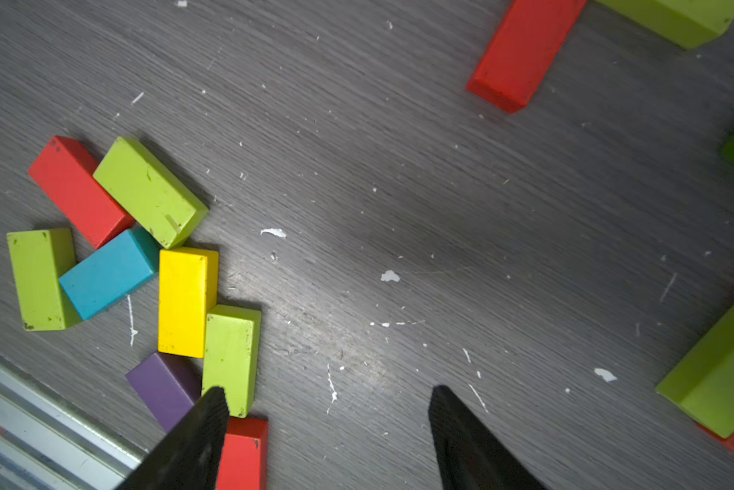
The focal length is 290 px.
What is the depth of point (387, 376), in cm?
17.9
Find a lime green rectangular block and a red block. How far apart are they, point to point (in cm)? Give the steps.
Lime green rectangular block: at (43, 253), depth ≈ 17.7 cm
Red block: at (544, 10), depth ≈ 13.3 cm
Gap across the image ≈ 29.9 cm
Depth gap = 17.7 − 13.3 = 4.4 cm
Total distance = √(gap across the image² + depth gap²) = √(29.9² + 4.4²) = 30.2 cm
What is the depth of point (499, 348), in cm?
16.9
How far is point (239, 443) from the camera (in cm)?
17.9
